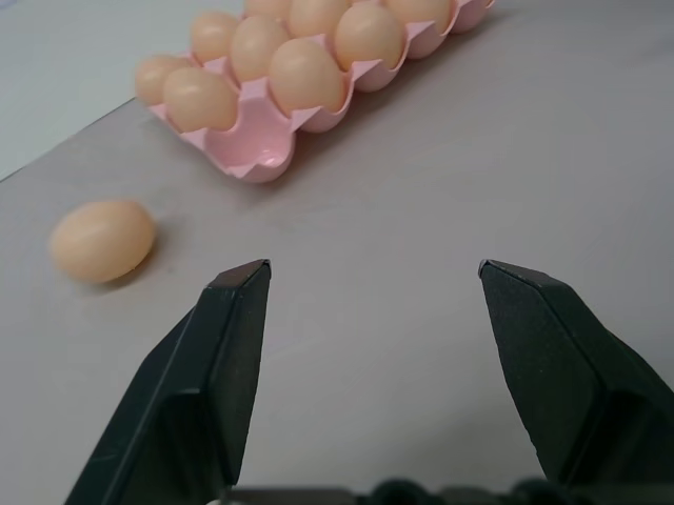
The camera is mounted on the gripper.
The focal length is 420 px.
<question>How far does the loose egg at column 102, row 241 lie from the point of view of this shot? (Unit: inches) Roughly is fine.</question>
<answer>8 inches</answer>
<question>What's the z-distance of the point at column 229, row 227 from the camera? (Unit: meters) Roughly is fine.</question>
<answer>0.22 meters</answer>
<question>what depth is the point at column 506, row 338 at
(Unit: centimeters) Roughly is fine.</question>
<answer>9 centimeters</answer>
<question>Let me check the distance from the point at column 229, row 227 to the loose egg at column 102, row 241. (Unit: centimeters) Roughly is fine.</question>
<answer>6 centimeters</answer>
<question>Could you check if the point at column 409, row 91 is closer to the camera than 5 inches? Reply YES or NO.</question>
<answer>NO</answer>
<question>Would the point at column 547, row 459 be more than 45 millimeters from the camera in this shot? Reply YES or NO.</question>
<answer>YES</answer>
